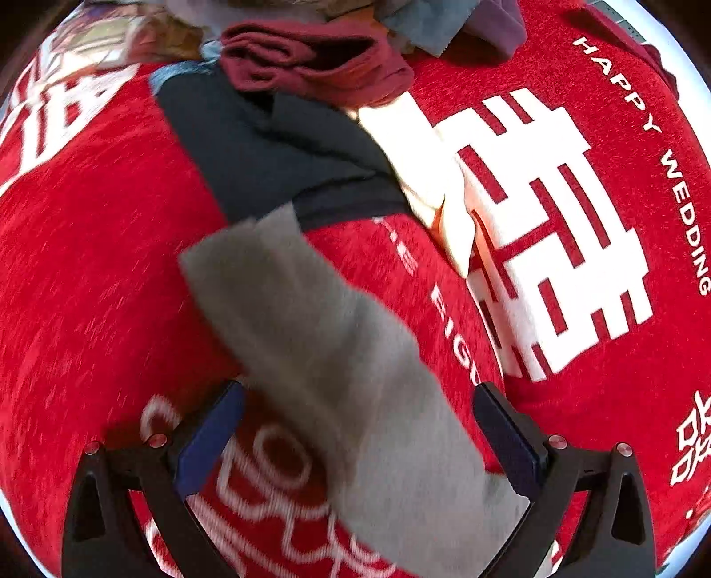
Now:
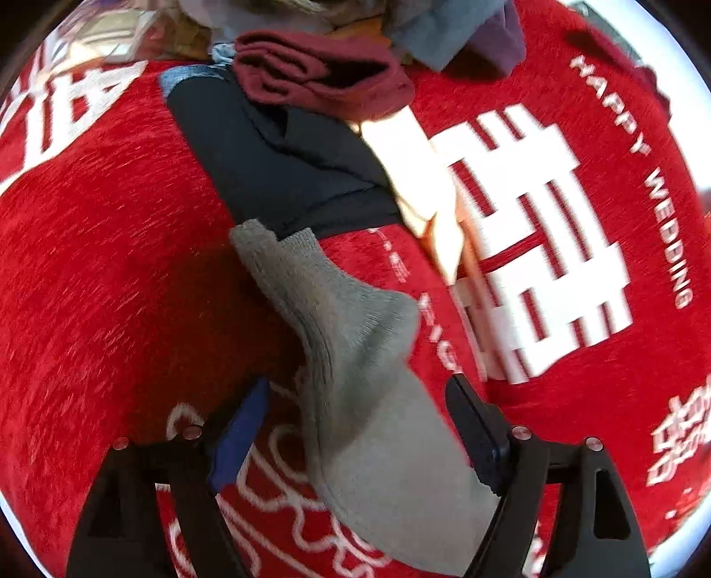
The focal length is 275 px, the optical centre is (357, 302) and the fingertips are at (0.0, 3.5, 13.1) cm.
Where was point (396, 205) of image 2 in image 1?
[402, 193]
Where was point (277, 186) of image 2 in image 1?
[268, 175]
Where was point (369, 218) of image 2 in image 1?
[373, 206]
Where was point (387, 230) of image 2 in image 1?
[393, 220]
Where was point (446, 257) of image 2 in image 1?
[457, 247]
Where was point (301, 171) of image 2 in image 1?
[293, 158]
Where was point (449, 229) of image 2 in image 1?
[459, 217]
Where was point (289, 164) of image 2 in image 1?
[281, 151]
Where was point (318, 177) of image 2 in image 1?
[312, 163]
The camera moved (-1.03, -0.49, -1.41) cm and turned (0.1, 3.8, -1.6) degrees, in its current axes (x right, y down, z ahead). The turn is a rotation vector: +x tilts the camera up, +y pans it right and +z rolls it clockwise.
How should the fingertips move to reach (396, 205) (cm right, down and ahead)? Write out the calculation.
Match in image 1: (402, 193)
Lens distortion: too large to triangulate
Depth: about 26.4 cm
Right of the camera: about 4.0 cm
Down from the camera: about -9.8 cm
Offset = (right, down, depth) - fingertips = (4.0, -9.8, 26.4) - (0.0, 3.5, 13.1) = (4.0, -13.3, 13.3) cm
If I closed now, would that point be between the fingertips? no
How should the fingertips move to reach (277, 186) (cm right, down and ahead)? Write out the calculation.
Match in image 1: (268, 175)
Lens distortion: too large to triangulate
Depth: about 14.5 cm
Right of the camera: about -4.6 cm
Down from the camera: about -6.7 cm
Offset = (right, down, depth) - fingertips = (-4.6, -6.7, 14.5) - (0.0, 3.5, 13.1) = (-4.6, -10.2, 1.4) cm
If I closed now, would that point be between the fingertips? no
